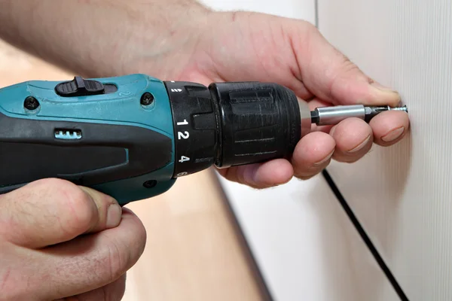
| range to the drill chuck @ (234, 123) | 0.485 m |
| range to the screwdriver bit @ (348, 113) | 0.506 m |
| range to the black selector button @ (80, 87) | 0.457 m |
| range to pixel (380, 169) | 0.548 m |
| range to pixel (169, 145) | 0.474 m |
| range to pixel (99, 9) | 0.684 m |
